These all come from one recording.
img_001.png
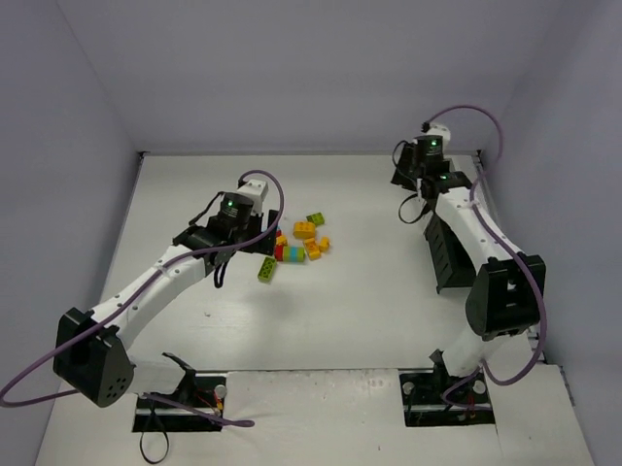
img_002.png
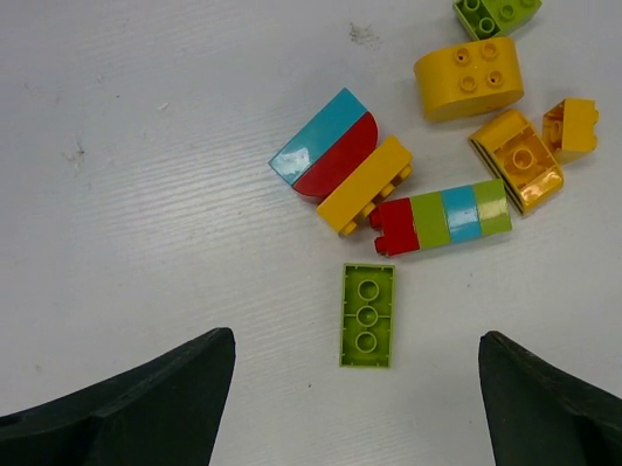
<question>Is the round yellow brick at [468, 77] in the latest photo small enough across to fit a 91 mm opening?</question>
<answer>Yep.</answer>
